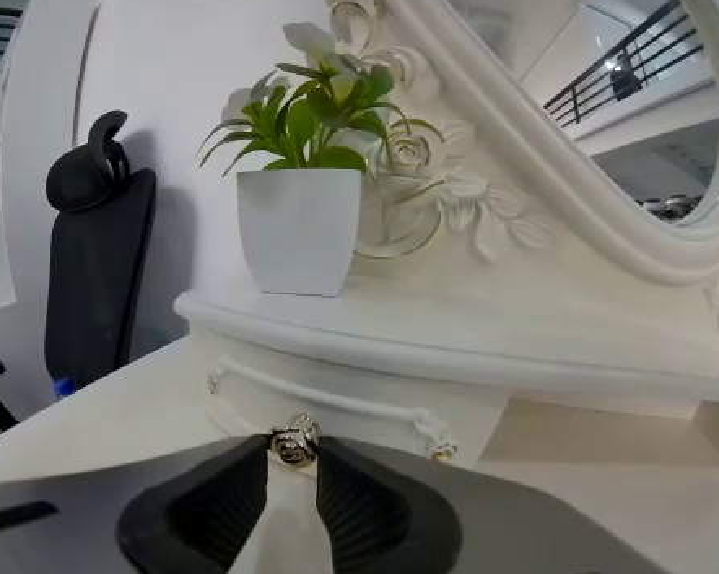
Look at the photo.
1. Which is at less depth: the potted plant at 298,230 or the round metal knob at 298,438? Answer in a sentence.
For the potted plant at 298,230 versus the round metal knob at 298,438, closer to the camera is the round metal knob.
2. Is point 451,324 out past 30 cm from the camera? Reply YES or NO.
NO
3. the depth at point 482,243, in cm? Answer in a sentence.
Measured from the camera, point 482,243 is 20.2 cm away.
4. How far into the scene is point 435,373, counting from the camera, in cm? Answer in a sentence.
Point 435,373 is at a depth of 8.7 cm.
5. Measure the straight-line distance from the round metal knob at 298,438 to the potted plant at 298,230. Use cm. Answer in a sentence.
Measured point to point, the round metal knob at 298,438 and the potted plant at 298,230 are 10.1 cm apart.
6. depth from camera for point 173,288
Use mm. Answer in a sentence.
The camera is separated from point 173,288 by 390 mm.
